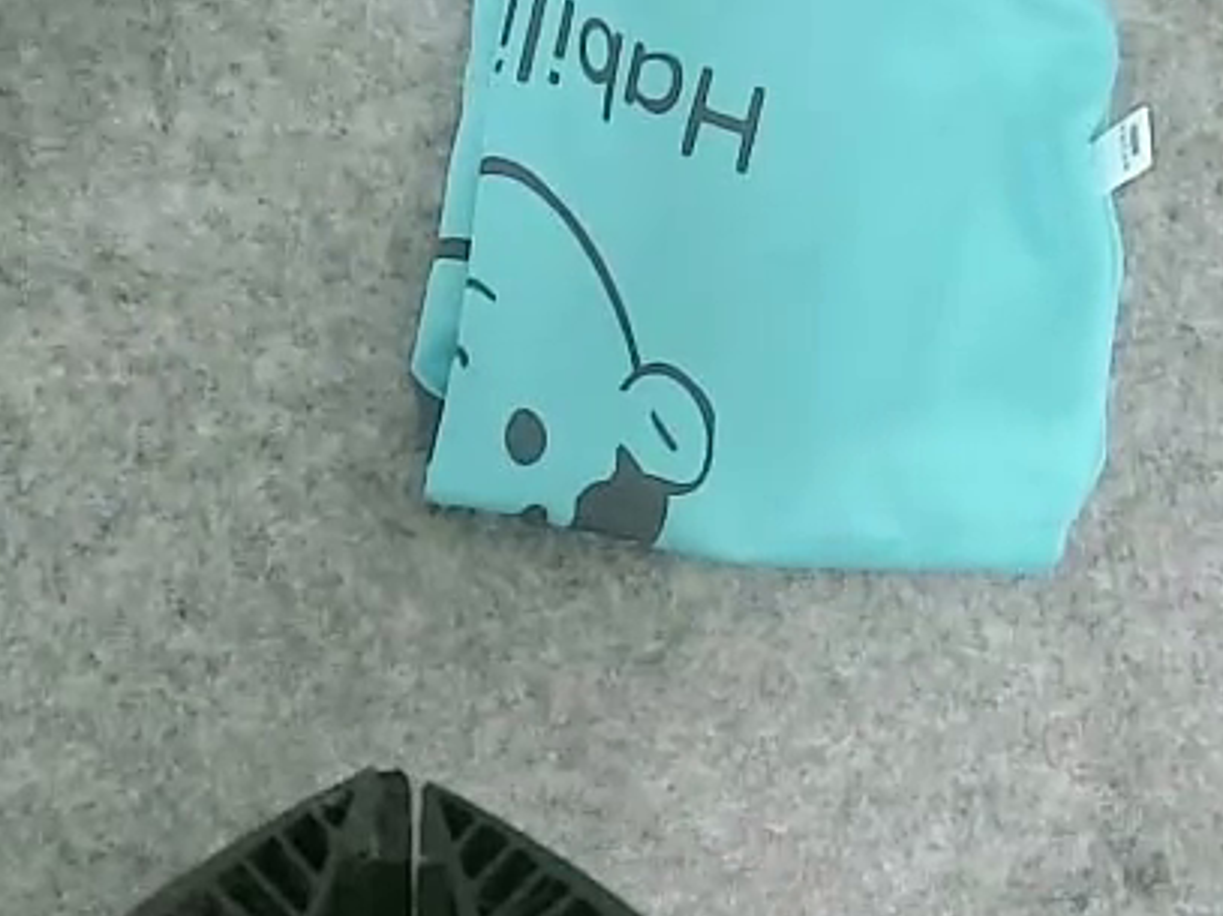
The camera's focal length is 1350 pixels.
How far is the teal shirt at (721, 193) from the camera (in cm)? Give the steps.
Actual span ~ 15.0 cm
Opposite edges: (451, 153), (1123, 254)
Apparent span = sqrt((1123 - 451)**2 + (254 - 153)**2) = 680 px
Depth = focal length * actual span / apparent span = 1350 * 15.0 / 680 = 29.8 cm
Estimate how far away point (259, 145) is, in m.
0.284
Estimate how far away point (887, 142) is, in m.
0.291
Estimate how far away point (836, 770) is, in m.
0.315
